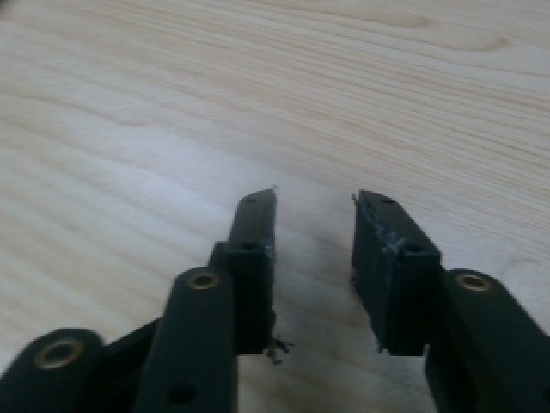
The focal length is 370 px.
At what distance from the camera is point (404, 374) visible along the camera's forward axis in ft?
0.332

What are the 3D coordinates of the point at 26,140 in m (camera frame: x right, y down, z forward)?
(-0.090, -0.024, 0.136)

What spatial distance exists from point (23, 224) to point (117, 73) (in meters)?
0.069

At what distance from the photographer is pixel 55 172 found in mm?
130

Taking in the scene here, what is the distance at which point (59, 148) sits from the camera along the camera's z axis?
0.134 m

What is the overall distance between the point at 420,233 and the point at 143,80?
12.3 cm

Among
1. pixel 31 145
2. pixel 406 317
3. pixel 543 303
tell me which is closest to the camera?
pixel 406 317

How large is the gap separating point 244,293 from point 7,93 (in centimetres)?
13.6

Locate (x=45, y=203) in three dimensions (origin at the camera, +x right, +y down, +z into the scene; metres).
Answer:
(-0.076, -0.001, 0.124)

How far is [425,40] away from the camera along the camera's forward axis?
0.523 ft

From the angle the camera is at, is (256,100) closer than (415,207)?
No

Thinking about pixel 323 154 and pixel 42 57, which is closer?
pixel 323 154

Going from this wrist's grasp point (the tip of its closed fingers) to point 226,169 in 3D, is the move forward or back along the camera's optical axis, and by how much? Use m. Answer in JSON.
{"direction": "forward", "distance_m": 0.018}

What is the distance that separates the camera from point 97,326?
0.349ft

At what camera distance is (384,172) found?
0.427ft

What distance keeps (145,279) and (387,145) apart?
0.309 feet

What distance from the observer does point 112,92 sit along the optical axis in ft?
0.480

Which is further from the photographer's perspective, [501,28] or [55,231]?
[501,28]

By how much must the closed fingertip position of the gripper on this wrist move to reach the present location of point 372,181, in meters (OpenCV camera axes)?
(0.024, -0.015, 0.016)

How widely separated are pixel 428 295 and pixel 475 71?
0.393ft

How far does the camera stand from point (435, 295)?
0.229ft

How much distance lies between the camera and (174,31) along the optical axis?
162 millimetres

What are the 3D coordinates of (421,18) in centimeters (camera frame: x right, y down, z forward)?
(6.6, -8.4, 16.6)

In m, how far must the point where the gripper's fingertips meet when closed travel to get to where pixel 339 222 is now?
0.015

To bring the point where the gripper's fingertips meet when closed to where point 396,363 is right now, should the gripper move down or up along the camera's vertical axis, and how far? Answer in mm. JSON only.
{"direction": "down", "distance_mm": 37}

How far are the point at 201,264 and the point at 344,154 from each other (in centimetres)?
6.3

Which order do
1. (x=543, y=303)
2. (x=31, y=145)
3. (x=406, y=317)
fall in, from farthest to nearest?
(x=31, y=145) > (x=543, y=303) > (x=406, y=317)
